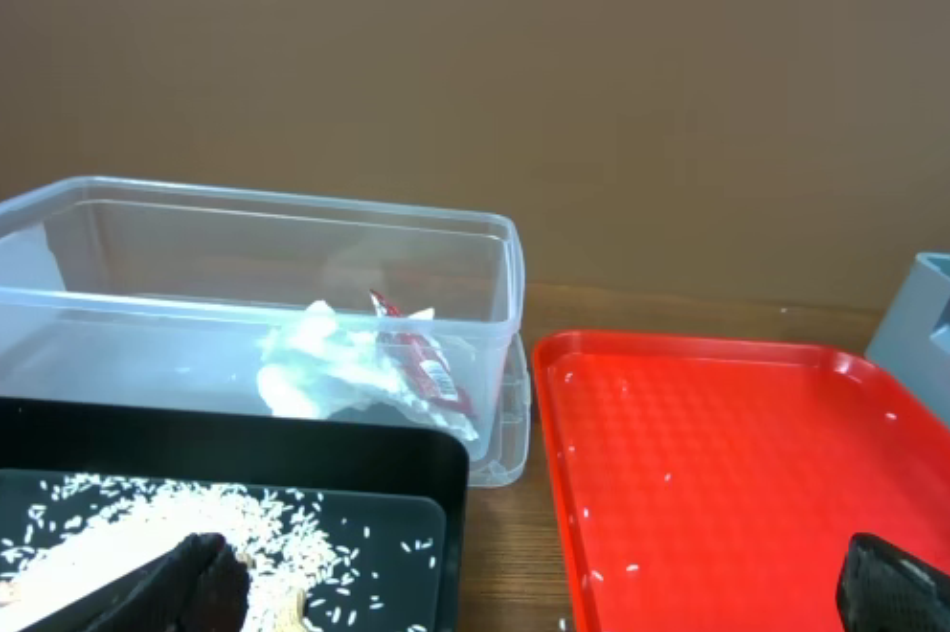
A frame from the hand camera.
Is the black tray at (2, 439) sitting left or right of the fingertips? Confirmed: left.
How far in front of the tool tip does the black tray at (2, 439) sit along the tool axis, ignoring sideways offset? It's 19.2 centimetres.
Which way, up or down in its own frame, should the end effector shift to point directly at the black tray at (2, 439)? Shift down.
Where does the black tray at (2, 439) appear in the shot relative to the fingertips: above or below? In the shot, the black tray at (2, 439) is above the fingertips.
